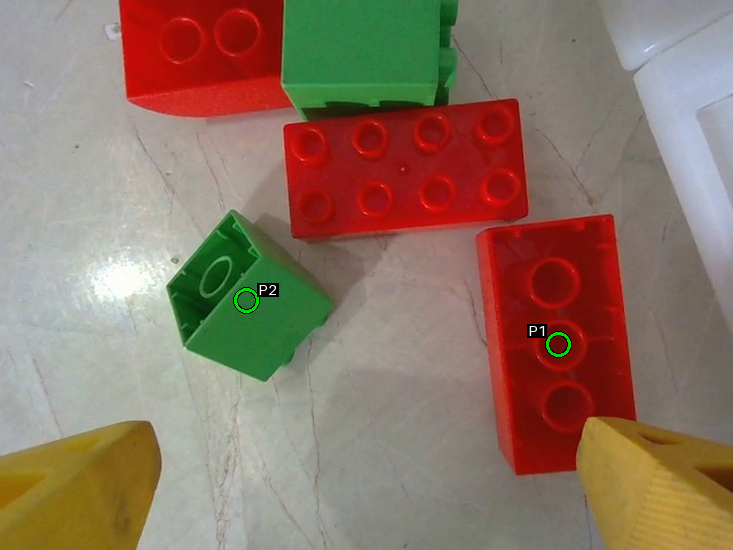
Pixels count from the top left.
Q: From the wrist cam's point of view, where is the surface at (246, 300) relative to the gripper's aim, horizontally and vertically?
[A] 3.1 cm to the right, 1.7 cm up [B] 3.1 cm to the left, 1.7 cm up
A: B
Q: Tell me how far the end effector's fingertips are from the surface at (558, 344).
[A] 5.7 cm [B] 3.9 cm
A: A
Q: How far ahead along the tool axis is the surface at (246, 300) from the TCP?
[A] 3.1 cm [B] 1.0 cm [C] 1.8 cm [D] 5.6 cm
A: A
